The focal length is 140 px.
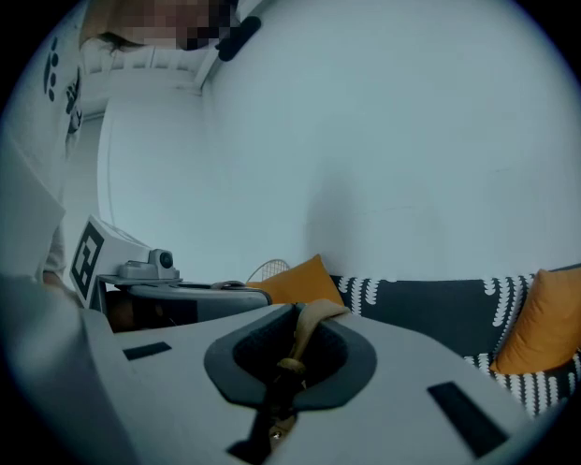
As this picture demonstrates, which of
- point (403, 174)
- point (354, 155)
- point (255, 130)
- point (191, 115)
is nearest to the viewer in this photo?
point (403, 174)

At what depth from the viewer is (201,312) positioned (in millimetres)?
79

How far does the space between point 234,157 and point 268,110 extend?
0.499m

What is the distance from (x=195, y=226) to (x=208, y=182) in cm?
46.0

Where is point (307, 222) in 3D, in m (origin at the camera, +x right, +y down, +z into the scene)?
(0.093, -0.057, 0.776)

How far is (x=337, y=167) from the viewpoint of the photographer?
1.965ft

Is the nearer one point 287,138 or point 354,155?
point 354,155

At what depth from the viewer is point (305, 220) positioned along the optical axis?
2.561 ft

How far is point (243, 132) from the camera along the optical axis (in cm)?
94.3

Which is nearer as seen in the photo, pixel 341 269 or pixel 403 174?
pixel 403 174

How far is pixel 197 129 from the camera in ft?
3.805

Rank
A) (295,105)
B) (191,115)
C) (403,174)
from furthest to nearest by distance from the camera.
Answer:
(191,115) > (295,105) > (403,174)

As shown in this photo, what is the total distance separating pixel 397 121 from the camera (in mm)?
381

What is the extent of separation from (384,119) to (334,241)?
1.970 feet

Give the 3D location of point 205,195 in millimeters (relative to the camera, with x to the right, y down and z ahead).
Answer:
(-843, -369, 1256)

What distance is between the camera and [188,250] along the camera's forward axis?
3.726ft

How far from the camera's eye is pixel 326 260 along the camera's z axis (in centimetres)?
75.1

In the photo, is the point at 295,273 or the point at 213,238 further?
the point at 213,238

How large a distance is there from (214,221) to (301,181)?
40.15 inches

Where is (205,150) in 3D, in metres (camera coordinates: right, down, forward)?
(-0.900, -0.864, 1.237)

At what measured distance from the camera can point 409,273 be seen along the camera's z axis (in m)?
0.488

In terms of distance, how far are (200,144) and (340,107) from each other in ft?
4.611

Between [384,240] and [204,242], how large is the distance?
55.79 inches
